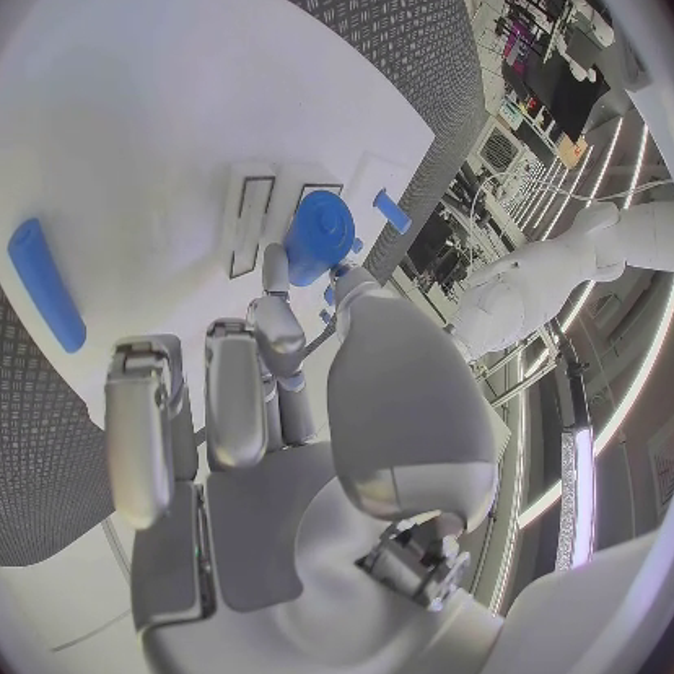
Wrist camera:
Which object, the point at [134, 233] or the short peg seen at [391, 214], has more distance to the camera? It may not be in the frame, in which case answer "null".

the short peg seen at [391, 214]

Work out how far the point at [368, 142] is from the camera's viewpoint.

14.9 cm

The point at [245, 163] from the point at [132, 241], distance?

6.1 cm

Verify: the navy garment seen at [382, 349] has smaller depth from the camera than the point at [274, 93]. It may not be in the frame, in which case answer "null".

null

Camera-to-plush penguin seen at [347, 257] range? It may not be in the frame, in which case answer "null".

null

